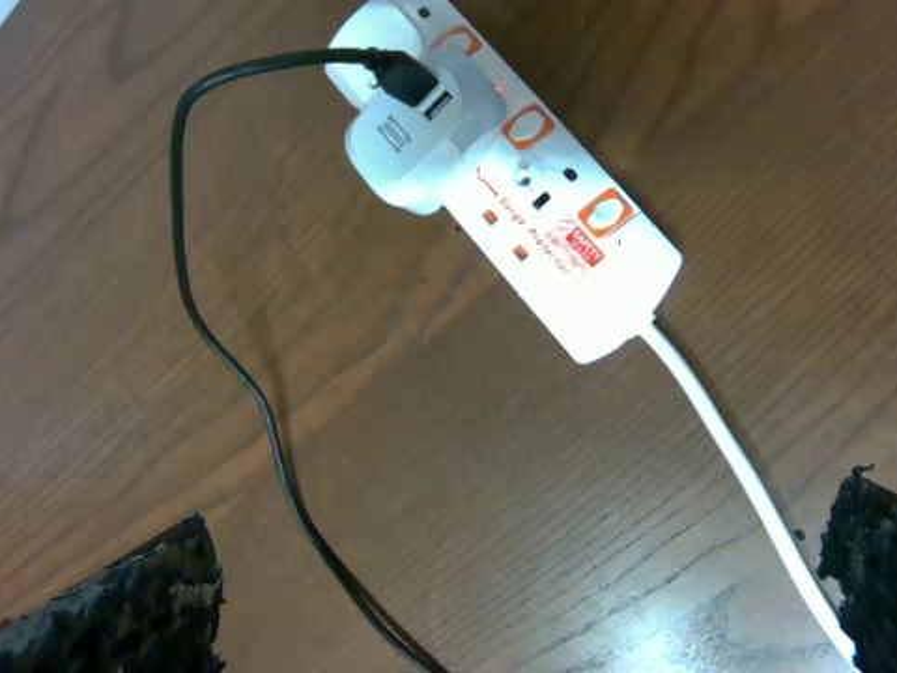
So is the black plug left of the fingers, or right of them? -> Left.
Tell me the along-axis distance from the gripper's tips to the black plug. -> 19.3 centimetres.
